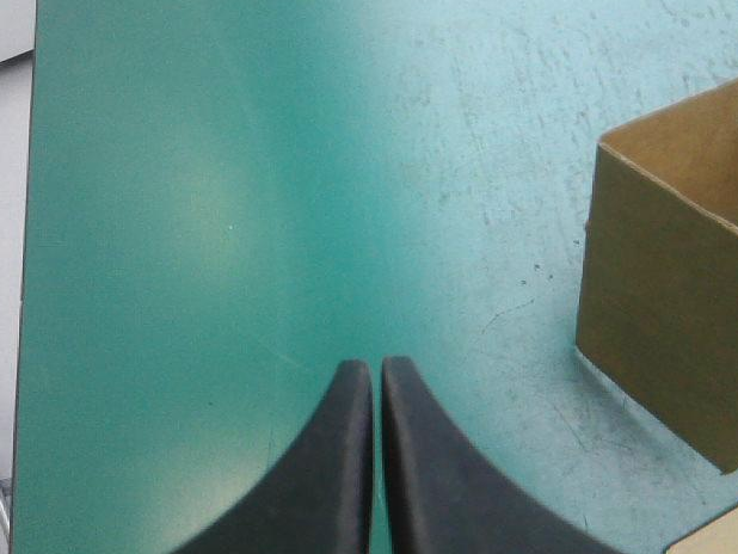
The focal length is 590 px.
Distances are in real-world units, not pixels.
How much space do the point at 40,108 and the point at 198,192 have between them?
0.578ft

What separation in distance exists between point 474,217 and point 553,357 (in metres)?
0.10

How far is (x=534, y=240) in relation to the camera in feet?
1.27

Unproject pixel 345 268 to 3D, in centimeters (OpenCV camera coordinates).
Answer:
(-1.6, -0.6, 40.4)

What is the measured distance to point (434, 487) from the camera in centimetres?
7.4

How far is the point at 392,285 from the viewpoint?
39.5 centimetres

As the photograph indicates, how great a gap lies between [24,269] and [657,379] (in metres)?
0.44

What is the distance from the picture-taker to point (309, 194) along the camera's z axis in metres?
0.43

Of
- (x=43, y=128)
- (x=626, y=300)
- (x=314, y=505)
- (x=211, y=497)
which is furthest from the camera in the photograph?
(x=43, y=128)

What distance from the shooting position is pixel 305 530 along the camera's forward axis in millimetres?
65

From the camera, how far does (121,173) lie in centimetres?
46.1

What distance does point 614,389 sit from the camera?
35.3cm

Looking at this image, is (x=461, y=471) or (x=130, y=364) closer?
(x=461, y=471)

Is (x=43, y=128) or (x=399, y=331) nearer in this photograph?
(x=399, y=331)

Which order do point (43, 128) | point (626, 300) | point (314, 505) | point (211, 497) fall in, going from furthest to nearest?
1. point (43, 128)
2. point (211, 497)
3. point (626, 300)
4. point (314, 505)

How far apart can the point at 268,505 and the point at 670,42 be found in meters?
0.45

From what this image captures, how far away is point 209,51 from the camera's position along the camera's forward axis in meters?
0.48

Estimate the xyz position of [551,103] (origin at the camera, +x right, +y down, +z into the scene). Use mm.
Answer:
(128, -122, 411)

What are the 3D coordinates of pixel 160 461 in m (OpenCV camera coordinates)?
(-0.134, 0.119, 0.390)

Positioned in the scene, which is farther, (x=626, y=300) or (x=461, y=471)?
(x=626, y=300)

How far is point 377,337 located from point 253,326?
86mm

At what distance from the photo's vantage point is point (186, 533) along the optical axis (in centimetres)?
37.5

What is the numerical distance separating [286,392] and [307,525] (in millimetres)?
328
